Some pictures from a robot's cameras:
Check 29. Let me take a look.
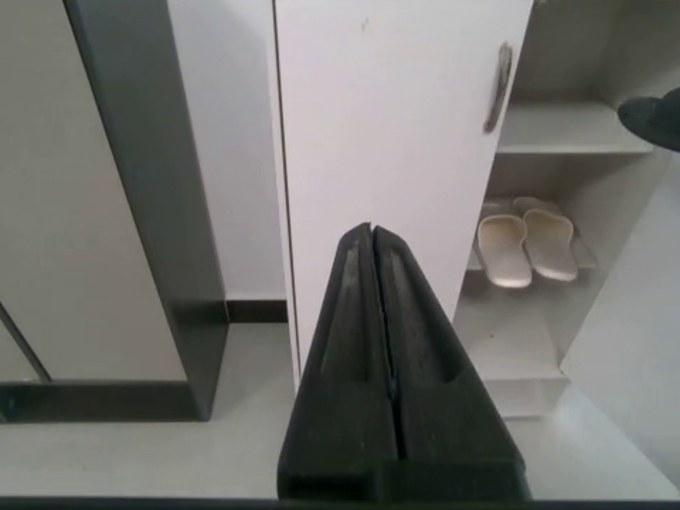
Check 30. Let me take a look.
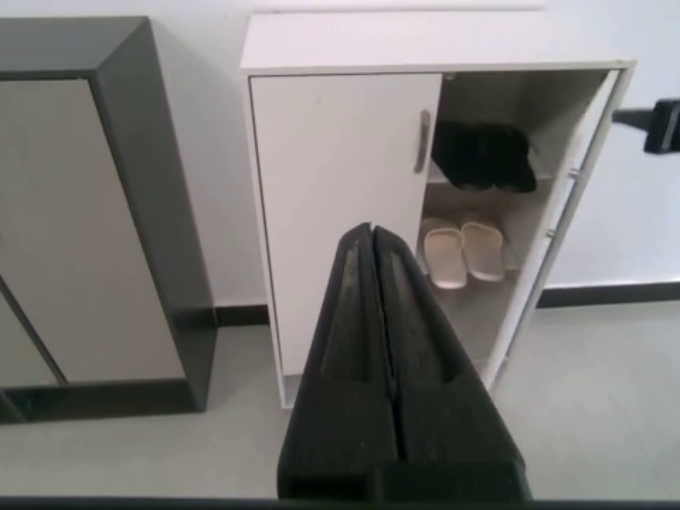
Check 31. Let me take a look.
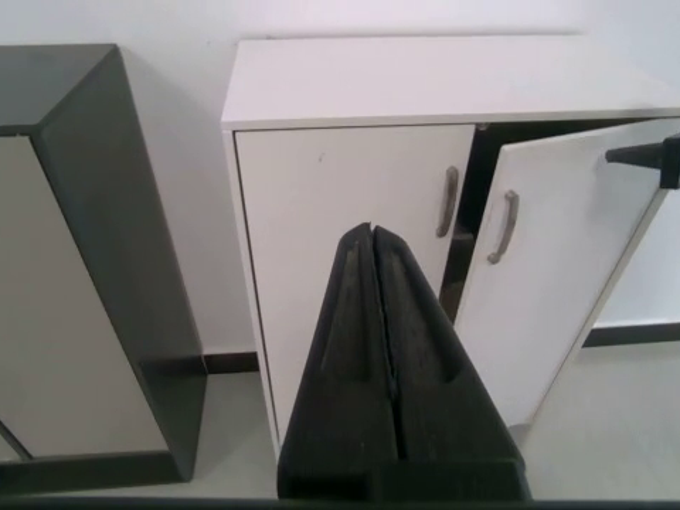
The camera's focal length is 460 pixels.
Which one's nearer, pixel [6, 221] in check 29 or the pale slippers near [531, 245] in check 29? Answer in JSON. {"answer": "pixel [6, 221] in check 29"}
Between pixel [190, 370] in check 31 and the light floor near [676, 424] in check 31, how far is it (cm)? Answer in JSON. {"answer_cm": 107.3}
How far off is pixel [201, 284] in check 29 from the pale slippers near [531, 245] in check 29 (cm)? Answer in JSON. {"answer_cm": 57.7}
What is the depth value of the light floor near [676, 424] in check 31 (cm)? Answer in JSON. {"answer_cm": 104.4}
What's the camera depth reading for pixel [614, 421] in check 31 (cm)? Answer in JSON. {"answer_cm": 104.2}
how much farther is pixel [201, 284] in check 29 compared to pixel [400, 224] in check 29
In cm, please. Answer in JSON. {"answer_cm": 25.3}
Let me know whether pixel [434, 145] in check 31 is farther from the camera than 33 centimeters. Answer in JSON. {"answer": true}
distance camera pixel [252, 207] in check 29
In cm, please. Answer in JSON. {"answer_cm": 90.4}
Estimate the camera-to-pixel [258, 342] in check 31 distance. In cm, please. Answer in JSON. {"answer_cm": 66.6}
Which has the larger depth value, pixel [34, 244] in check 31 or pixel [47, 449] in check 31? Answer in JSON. {"answer": "pixel [47, 449] in check 31"}
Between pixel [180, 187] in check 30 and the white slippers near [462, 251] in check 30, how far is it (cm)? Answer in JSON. {"answer_cm": 56.8}
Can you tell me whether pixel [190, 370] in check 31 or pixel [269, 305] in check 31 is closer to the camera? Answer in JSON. {"answer": "pixel [269, 305] in check 31"}
